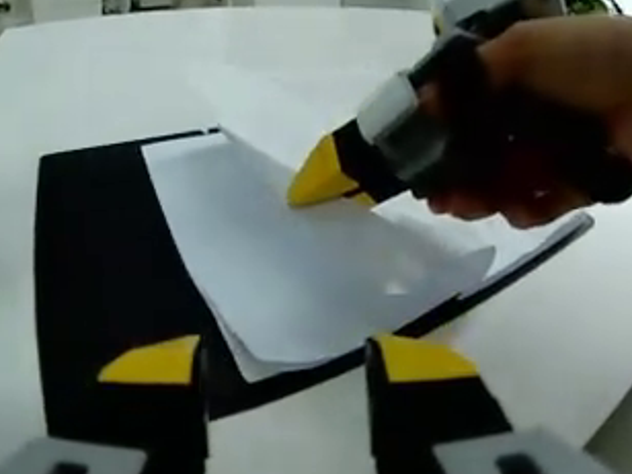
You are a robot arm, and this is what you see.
Need depth of the loose page at (304, 255) from the camera. Use cm. Roughly is fine.

32

Okay, how far behind the folder at (89, 269) does point (198, 13) sit in cm? Roughly is fine.

68

Tell me which of point (323, 368) and point (540, 156) sits nearer to the lens.

point (540, 156)

Which of point (23, 136) and point (273, 15) is at the greater distance from the camera?

point (273, 15)

